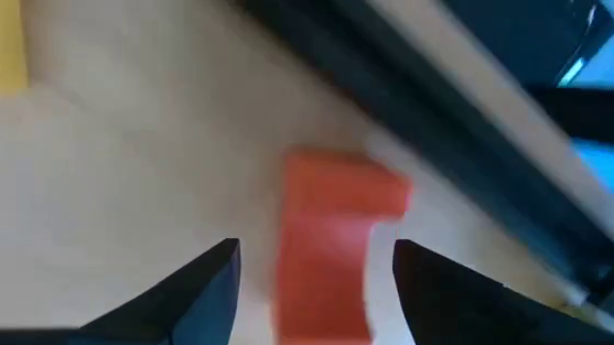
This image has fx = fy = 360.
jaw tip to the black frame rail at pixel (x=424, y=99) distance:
2.2 in
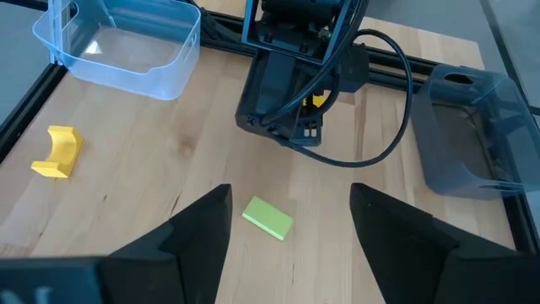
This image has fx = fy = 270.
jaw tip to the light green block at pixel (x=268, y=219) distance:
9.9 in
